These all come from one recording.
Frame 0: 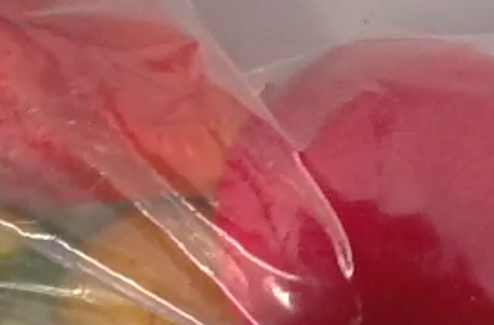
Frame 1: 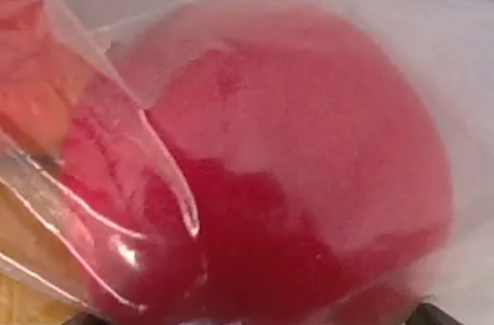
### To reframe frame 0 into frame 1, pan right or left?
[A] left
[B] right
[B]

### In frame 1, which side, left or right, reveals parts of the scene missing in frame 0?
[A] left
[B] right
[B]

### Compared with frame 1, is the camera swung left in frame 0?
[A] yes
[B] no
[A]

